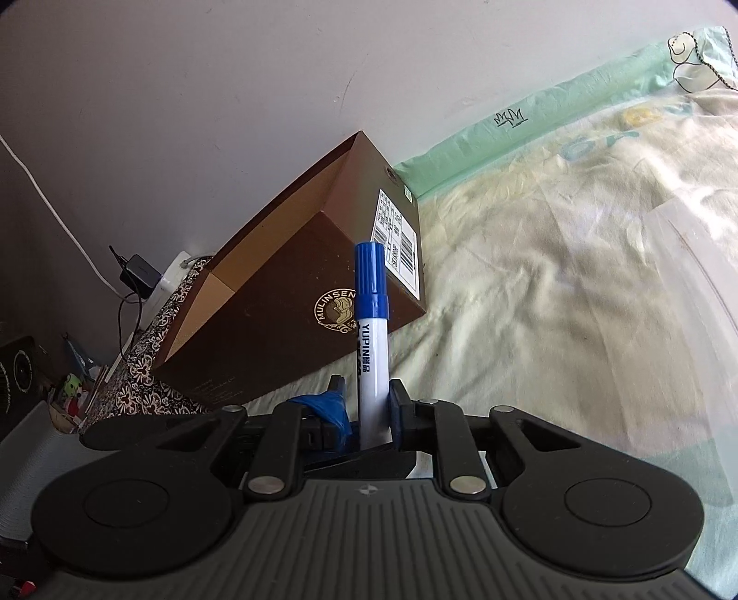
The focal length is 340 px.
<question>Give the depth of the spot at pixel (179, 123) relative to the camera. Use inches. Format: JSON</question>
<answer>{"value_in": 14.6}</answer>
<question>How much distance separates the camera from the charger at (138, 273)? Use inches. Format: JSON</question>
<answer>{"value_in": 18.6}</answer>
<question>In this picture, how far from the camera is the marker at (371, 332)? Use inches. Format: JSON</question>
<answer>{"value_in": 5.0}</answer>
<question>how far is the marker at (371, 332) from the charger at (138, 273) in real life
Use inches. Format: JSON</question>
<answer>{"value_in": 20.3}</answer>
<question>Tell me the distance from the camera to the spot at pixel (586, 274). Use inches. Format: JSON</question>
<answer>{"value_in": 7.3}</answer>
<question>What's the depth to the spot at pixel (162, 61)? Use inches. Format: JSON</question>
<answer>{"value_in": 11.9}</answer>
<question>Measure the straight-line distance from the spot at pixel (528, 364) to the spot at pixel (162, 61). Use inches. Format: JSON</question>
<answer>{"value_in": 20.2}</answer>
